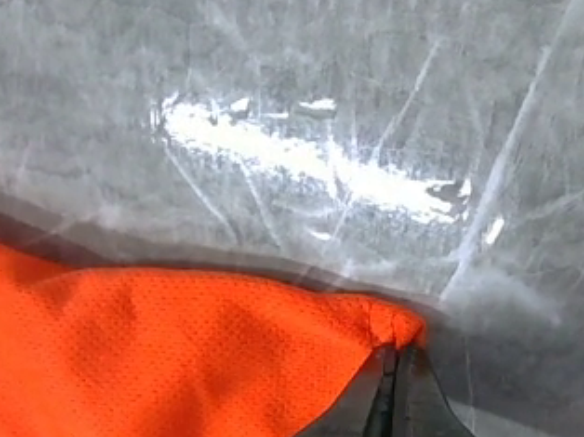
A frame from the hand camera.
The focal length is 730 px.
From where this photo was taken, how far away is the spot at (x=212, y=218)? [centimeters] Round it.
16 centimeters
How far from the camera would you say the spot at (x=555, y=92) is? [centimeters] Round it.
11 centimeters
Estimate the distance between the camera and the spot at (x=382, y=196). [centimeters] Round it.
14 centimeters
Can you tell me whether the spot at (x=211, y=138) or the spot at (x=391, y=30) is closer to the camera?
the spot at (x=391, y=30)
the depth at the spot at (x=119, y=231)? [centimeters] Round it.
18 centimeters
